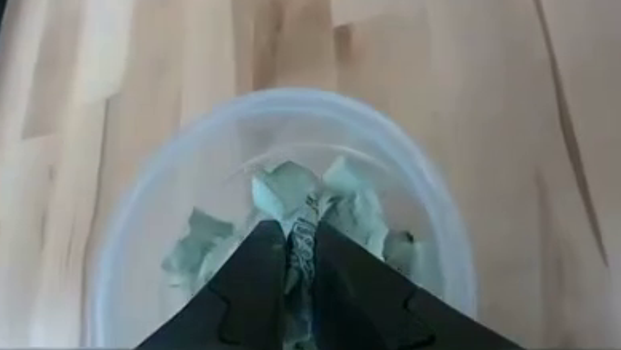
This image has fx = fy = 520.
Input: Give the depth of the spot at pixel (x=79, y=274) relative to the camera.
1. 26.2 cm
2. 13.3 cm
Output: 1
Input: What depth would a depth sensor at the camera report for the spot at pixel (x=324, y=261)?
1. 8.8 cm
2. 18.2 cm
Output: 1
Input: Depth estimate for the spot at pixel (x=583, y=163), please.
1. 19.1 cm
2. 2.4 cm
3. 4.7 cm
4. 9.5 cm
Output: 1
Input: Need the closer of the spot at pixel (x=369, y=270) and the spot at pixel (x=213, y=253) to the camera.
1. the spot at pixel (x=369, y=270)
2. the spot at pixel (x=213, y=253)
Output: 1
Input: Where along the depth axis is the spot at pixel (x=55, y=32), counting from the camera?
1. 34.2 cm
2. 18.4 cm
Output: 1
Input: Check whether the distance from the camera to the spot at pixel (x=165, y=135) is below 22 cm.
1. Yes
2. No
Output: 2
